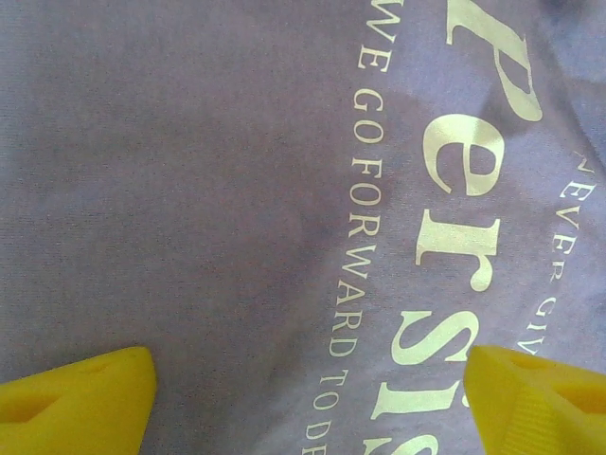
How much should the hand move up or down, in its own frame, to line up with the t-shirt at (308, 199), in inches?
up: 1.4 in
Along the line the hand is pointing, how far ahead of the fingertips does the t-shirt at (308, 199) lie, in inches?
0.9 in
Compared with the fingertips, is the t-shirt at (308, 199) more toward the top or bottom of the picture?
top
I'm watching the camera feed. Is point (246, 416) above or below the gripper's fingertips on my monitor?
below
